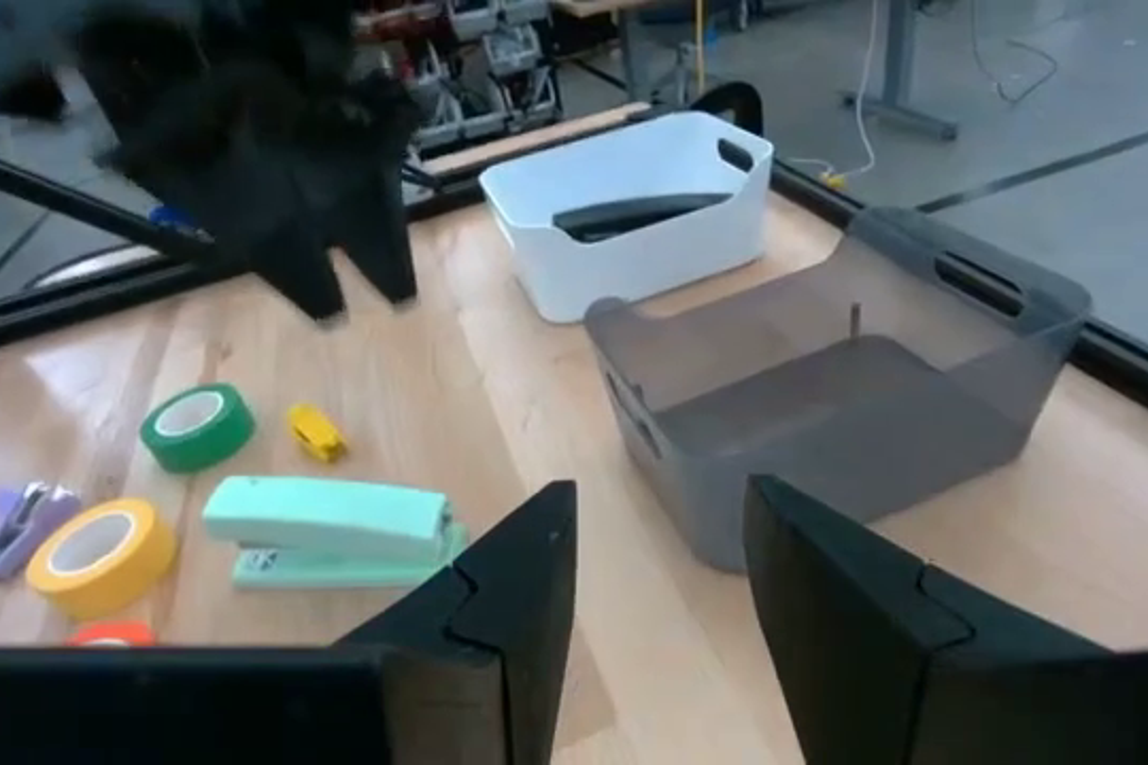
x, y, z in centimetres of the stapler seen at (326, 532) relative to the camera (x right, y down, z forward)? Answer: (-12.2, 6.8, 31.5)
